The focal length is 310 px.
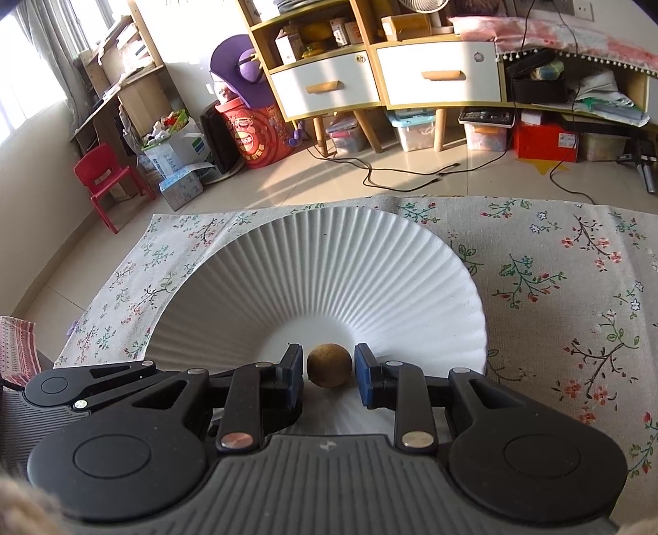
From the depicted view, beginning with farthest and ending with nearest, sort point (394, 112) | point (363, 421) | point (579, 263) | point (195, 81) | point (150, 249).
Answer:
point (195, 81)
point (394, 112)
point (150, 249)
point (579, 263)
point (363, 421)

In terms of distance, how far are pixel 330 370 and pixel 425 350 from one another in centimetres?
4.9

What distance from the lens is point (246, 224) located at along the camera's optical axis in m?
0.318

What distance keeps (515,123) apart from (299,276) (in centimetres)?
93.3

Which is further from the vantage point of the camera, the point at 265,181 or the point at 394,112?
the point at 265,181

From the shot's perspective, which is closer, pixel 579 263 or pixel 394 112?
pixel 579 263

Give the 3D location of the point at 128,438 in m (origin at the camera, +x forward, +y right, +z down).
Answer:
(0.049, -0.042, 0.034)

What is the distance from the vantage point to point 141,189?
5.481 ft

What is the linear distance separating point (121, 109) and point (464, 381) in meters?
1.786

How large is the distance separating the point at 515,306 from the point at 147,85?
185.6cm

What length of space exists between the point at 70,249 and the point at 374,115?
85.46 inches

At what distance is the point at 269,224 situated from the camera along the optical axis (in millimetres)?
229

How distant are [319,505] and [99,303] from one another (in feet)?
1.379

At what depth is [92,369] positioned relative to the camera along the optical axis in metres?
0.129

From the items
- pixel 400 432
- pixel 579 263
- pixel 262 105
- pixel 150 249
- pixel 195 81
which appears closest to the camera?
pixel 400 432

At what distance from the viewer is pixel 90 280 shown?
1161 millimetres

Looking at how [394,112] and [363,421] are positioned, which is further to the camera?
[394,112]

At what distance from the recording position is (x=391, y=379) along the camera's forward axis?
96 millimetres

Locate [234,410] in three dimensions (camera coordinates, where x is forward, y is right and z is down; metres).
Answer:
(0.067, -0.022, 0.032)

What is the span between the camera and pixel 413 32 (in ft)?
2.080

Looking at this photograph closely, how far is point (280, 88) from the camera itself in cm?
90.2

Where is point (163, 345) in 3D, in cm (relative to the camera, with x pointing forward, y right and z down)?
(18.5, -11.1, 4.5)

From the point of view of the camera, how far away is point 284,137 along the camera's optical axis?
1.194 metres
